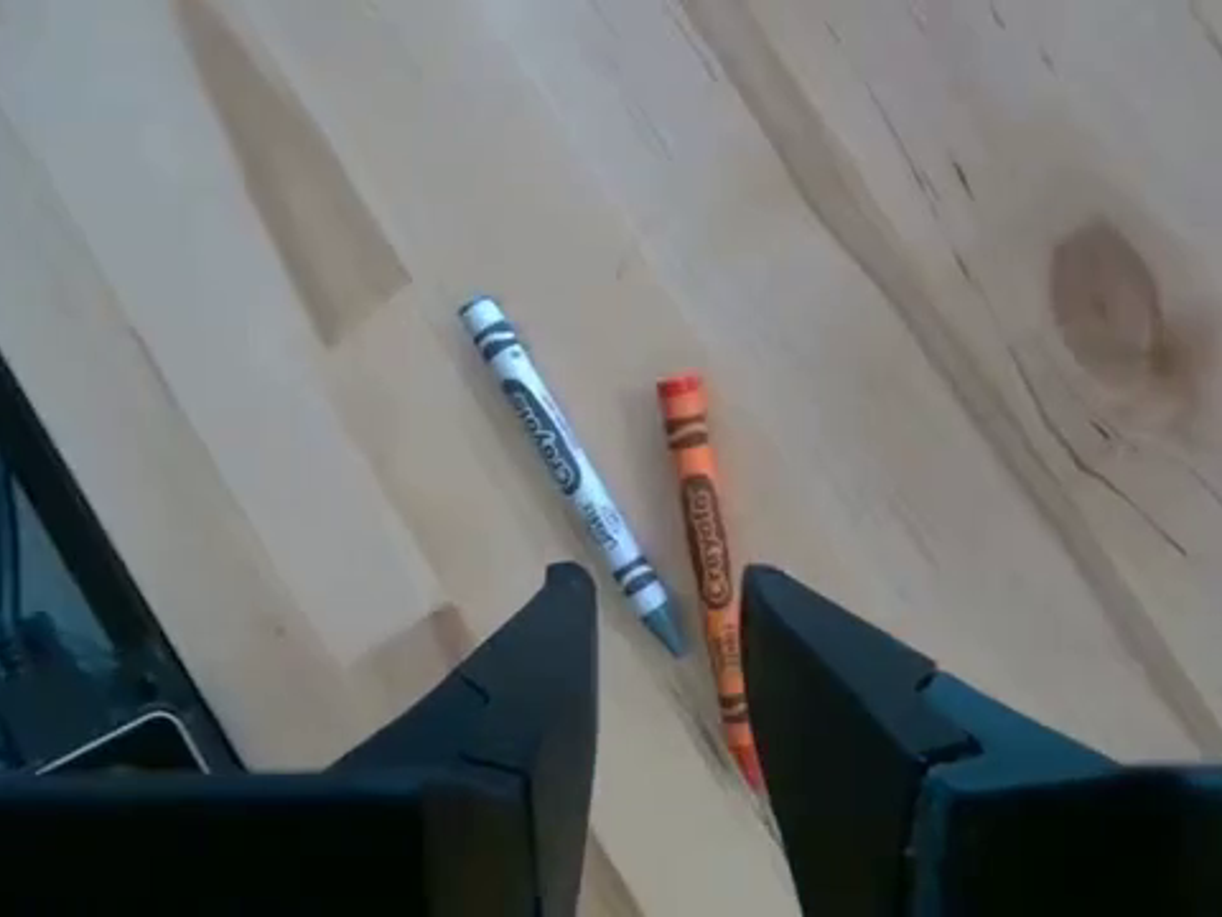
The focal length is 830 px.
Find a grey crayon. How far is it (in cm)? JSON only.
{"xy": [566, 472], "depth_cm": 18.6}
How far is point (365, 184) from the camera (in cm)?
19.6
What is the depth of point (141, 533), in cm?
24.3
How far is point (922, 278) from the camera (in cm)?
15.8
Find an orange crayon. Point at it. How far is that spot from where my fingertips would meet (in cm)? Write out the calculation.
Where the fingertips would meet: at (681, 598), depth ~ 10.9 cm
Orange crayon: at (706, 546), depth ~ 17.9 cm
Ahead = object depth - fingertip depth = 17.9 - 10.9 = 7.0 cm
Right of the fingertips ~ 1.2 cm
Down from the fingertips ~ 0.1 cm
Distance = sqrt(ahead**2 + right**2 + down**2) = sqrt(7.0**2 + 1.2**2 + 0.1**2) = 7.1 cm
